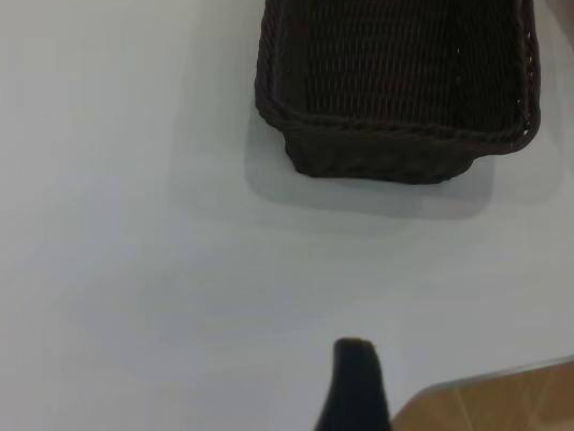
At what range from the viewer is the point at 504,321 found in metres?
0.49

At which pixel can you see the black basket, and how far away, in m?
[403,76], 0.594 m

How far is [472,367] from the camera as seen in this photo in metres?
0.47

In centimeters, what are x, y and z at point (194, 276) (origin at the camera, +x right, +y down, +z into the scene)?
(-7.1, 4.7, 50.2)

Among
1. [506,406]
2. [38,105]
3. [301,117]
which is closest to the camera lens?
[301,117]

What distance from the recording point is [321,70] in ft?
1.95

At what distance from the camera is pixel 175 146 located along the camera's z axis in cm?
56.1

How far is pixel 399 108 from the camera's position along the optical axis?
1.894 feet

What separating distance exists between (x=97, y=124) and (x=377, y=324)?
0.959ft

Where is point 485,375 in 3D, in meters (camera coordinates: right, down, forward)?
(0.140, 0.114, 0.467)

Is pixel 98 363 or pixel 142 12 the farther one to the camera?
pixel 142 12

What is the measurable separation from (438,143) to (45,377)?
0.32m

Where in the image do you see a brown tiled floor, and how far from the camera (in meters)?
(532,420), 1.152 meters

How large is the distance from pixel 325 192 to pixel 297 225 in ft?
0.12

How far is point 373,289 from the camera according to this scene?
500 mm

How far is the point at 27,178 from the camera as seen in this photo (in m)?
0.54

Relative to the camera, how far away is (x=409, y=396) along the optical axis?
1.509ft

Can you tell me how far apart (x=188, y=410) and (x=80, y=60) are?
1.099ft

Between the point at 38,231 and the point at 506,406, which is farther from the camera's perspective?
the point at 506,406
